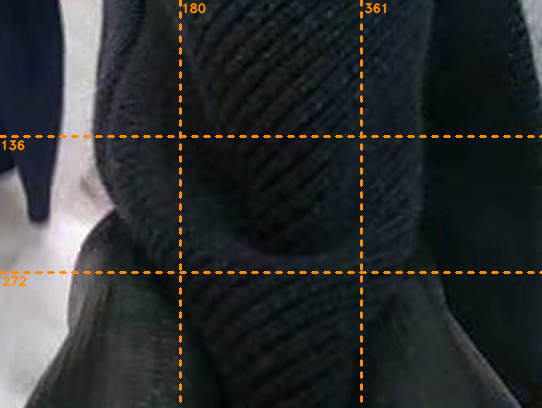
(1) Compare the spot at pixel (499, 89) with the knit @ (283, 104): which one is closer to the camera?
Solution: The knit @ (283, 104)
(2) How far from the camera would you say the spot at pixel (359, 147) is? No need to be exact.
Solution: 7 cm
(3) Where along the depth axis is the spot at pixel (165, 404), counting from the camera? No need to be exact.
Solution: 6 cm
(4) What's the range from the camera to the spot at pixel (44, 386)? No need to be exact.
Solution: 6 cm
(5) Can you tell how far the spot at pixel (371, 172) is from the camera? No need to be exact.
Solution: 7 cm
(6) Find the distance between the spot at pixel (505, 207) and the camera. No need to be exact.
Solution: 11 cm
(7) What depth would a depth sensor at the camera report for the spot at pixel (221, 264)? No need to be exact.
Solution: 6 cm
